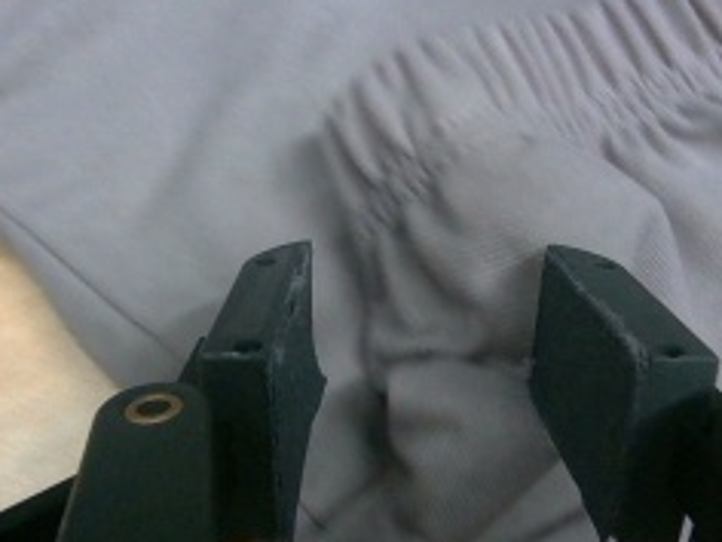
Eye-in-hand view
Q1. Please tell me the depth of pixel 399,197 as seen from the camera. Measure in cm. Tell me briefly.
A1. Maybe 13.0 cm.

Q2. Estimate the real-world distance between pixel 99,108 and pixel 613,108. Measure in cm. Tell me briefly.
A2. Close to 12.7 cm.

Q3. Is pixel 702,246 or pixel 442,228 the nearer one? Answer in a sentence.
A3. Pretty sure it's pixel 442,228.

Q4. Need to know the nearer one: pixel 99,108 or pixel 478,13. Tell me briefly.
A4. Pixel 99,108, it seems.

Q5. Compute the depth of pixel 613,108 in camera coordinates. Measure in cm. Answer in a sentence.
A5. Its depth is about 16.2 cm.

